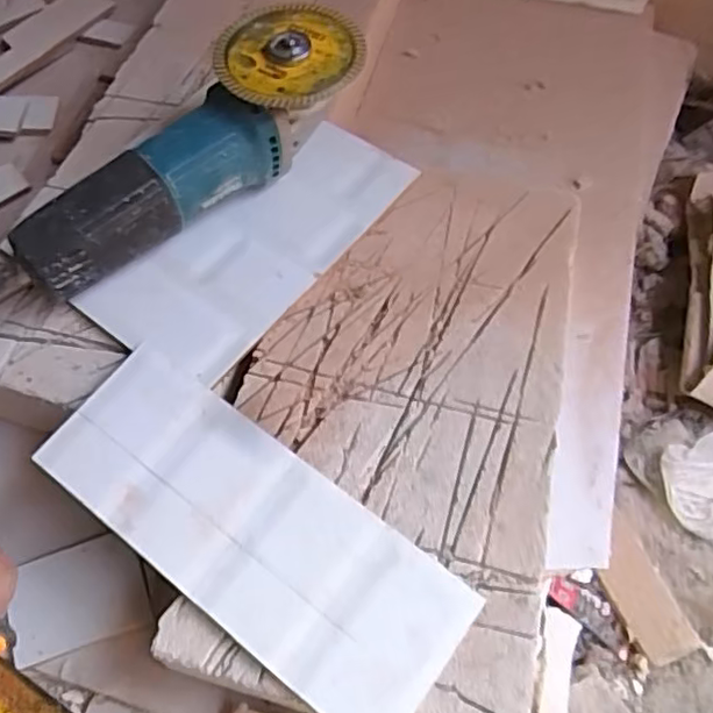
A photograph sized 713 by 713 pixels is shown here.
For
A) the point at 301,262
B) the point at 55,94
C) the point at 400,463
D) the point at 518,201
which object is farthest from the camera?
the point at 55,94

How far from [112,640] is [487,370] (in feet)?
0.965

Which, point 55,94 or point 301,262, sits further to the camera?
point 55,94

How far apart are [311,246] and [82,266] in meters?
0.158

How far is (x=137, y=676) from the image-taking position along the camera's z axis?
415mm

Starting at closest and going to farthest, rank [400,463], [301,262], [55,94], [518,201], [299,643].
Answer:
[299,643] < [400,463] < [301,262] < [518,201] < [55,94]

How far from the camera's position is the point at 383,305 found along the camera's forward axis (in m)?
0.483

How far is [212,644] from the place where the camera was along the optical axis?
36.3cm

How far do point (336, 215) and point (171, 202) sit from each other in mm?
124

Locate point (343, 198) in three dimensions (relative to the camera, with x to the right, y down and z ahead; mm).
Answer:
(-12, -116, 511)

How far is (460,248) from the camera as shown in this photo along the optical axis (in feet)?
1.676

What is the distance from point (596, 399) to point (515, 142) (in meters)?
0.265

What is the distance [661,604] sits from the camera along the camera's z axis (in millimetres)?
608

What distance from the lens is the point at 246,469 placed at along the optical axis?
397mm

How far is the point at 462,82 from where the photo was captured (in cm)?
70.0

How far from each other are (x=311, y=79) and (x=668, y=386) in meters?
0.476

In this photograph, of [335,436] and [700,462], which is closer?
[335,436]

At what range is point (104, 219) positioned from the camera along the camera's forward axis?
16.37 inches

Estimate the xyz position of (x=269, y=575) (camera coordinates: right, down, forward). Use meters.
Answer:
(-0.049, 0.119, 0.375)

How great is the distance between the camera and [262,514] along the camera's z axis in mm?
387

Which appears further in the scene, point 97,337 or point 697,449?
point 697,449

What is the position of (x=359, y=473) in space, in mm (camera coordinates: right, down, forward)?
(0, 70, 421)

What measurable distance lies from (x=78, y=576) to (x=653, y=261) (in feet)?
2.064
